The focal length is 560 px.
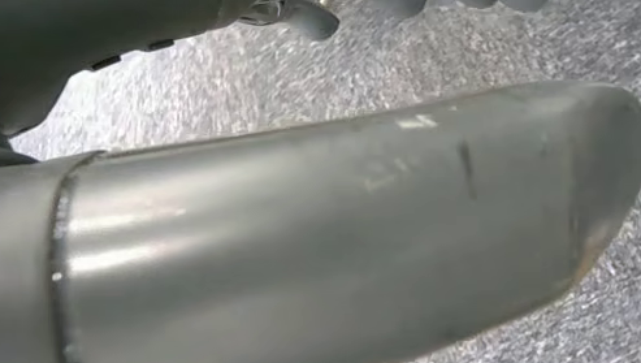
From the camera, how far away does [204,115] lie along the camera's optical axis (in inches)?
38.13

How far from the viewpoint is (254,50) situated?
937mm

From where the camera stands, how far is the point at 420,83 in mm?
707

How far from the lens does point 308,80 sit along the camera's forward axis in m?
0.84

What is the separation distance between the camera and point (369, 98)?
2.481 feet

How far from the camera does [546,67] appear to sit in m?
0.60

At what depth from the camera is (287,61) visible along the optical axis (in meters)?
0.88

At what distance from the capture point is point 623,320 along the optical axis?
0.50 meters

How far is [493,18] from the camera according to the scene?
0.66 meters

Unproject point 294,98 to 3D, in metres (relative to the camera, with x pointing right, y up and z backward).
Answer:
(-0.037, 0.126, -0.847)
